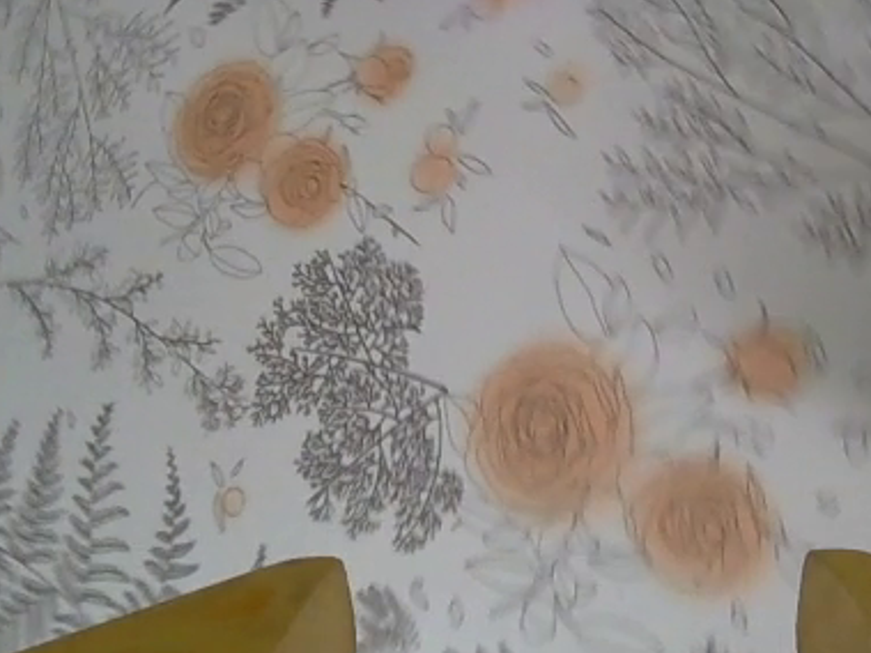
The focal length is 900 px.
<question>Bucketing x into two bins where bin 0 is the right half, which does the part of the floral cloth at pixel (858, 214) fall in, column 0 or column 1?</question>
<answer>Column 0.</answer>
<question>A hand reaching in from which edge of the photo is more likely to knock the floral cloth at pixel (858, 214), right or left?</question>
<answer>Right.</answer>
